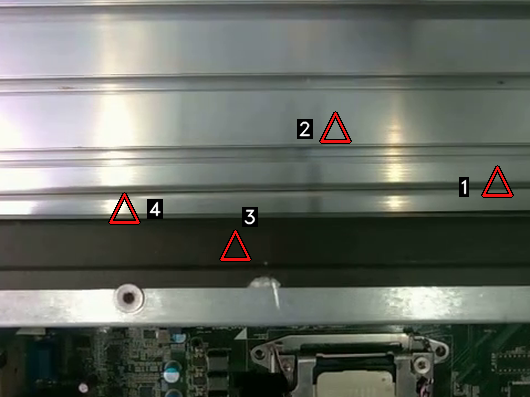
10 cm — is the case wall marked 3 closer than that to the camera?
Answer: Yep.
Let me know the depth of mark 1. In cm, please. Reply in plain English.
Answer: Roughly 25.4 cm.
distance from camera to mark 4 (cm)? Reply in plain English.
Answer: About 23.9 cm.
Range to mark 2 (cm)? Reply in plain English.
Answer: Mark 2 sits about 25.0 cm away.
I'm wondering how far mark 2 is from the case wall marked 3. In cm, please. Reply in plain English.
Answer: Roughly 18.7 cm in a straight line.
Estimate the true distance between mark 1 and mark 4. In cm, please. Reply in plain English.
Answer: Best guess: 20.9 cm.
